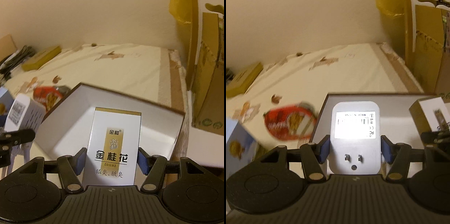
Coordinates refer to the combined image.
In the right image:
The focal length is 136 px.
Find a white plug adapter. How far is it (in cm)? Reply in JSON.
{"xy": [355, 134], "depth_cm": 13.8}
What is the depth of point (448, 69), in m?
0.411
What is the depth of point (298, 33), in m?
0.856
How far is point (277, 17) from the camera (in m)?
0.730
